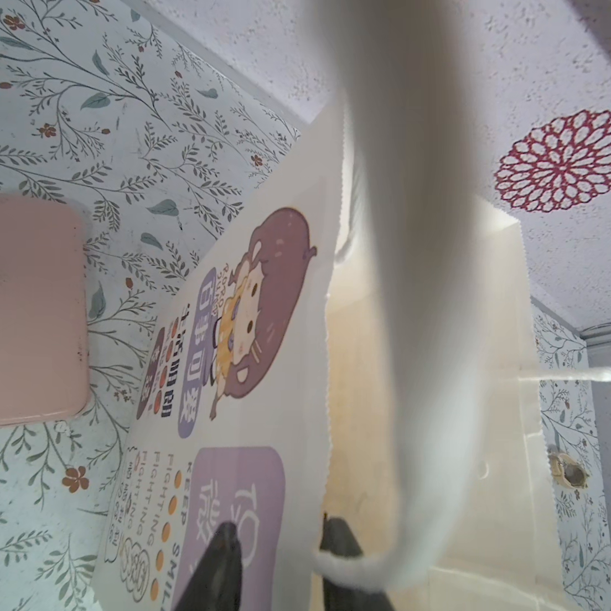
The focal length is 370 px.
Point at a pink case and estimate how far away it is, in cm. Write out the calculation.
Pixel: (31, 330)
Edges: (31, 198), (31, 421)
Size in pixels = 421 - 198 = 223 px
Physical size: about 16.2 cm
Depth = focal length * physical size / size in pixels = 370 * 16.2 / 223 = 26.9 cm
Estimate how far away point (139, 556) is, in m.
0.199
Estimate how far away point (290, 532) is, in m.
0.089
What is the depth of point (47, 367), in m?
0.274
